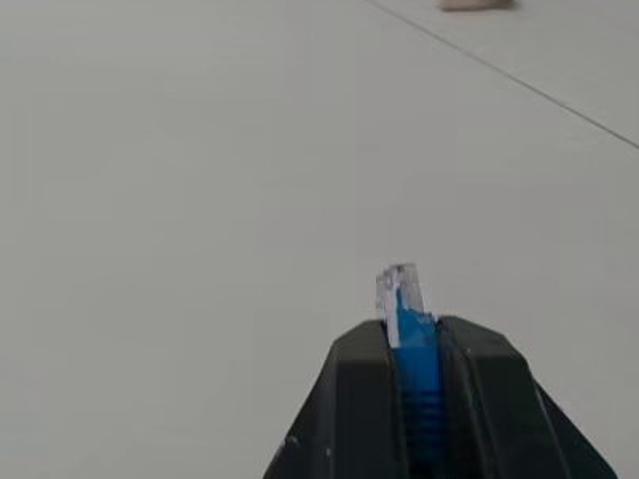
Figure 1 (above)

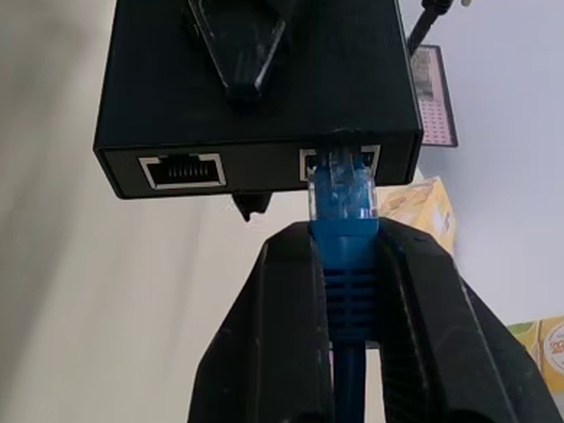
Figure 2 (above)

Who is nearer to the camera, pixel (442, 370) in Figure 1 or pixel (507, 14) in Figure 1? pixel (442, 370) in Figure 1
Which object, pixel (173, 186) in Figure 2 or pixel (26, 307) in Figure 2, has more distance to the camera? pixel (26, 307) in Figure 2
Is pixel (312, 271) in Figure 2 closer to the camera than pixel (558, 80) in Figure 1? Yes.
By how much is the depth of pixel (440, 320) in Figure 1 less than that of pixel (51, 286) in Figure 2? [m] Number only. 0.127
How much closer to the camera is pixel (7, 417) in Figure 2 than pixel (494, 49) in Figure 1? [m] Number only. 0.050
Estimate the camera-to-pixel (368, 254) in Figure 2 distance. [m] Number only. 0.088
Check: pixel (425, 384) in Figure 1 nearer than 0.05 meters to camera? No.
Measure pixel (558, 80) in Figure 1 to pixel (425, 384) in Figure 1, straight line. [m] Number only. 0.179
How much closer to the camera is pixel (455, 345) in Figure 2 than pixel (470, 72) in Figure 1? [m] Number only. 0.165
